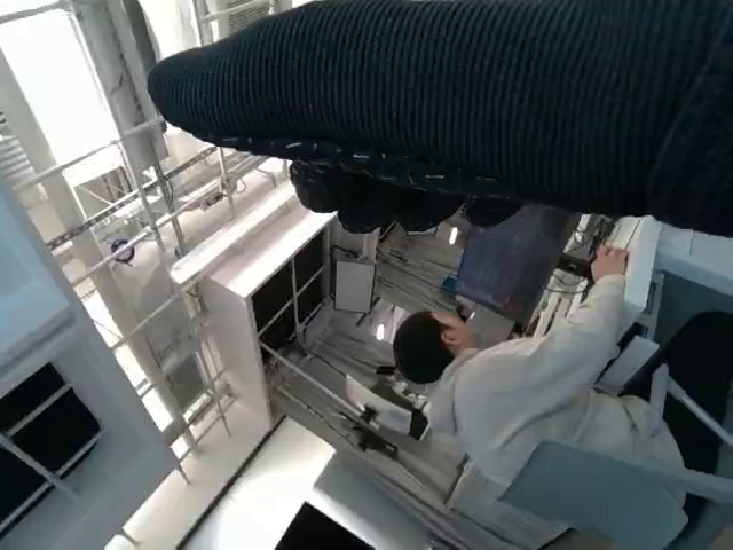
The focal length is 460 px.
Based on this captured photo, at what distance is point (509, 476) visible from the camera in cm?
104.8

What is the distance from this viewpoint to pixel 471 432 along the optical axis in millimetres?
1057

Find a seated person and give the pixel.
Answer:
(517, 397)
